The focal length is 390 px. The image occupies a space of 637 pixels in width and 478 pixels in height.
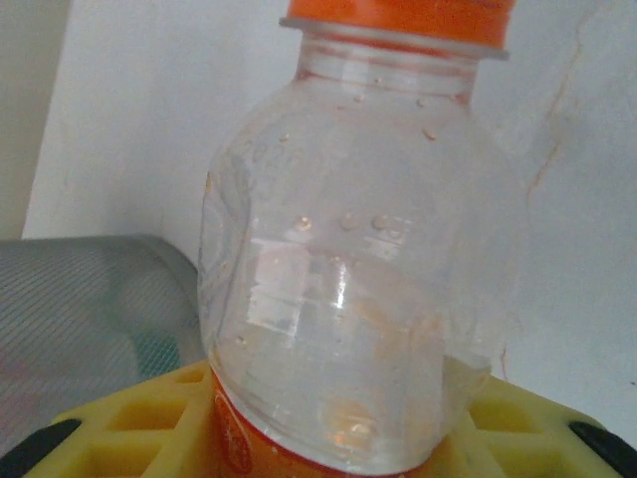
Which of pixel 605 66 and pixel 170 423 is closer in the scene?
pixel 170 423

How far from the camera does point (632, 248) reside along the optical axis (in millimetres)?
132

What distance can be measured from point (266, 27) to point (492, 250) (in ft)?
0.557

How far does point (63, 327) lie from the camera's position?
210mm

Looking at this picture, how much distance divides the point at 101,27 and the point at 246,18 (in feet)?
0.590

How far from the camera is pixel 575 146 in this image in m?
0.138

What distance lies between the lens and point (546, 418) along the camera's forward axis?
6.2 centimetres

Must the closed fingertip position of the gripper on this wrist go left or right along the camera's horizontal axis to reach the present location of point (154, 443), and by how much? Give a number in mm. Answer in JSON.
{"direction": "left", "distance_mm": 25}

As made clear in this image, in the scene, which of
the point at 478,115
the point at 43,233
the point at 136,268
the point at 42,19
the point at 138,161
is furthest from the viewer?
the point at 43,233

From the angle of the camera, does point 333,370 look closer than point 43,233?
Yes

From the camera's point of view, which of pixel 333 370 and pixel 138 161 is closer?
pixel 333 370

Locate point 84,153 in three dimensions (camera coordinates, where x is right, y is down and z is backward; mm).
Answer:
(-221, -81, -369)

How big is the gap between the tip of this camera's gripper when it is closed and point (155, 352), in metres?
0.170

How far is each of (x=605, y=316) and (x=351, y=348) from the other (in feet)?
0.417

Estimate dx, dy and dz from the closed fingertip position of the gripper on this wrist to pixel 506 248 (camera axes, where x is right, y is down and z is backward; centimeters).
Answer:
(7.3, -3.0, -6.0)

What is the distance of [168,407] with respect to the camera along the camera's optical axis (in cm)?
6.7

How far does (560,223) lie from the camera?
0.143 m

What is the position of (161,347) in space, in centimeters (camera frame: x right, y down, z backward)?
(-9.3, 6.5, -23.4)

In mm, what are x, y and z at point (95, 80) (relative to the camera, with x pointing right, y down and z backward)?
(-195, -140, -341)

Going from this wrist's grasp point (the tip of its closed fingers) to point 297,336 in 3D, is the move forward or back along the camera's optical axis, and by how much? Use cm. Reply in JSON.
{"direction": "back", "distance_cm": 3.4}

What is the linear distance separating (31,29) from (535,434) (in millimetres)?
496

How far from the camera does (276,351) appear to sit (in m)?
0.061

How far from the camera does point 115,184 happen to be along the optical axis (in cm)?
33.7

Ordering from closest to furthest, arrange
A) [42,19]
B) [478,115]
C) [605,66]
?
[605,66] → [478,115] → [42,19]

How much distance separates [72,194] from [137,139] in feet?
0.456

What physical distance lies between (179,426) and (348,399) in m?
0.027

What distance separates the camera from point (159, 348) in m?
0.233
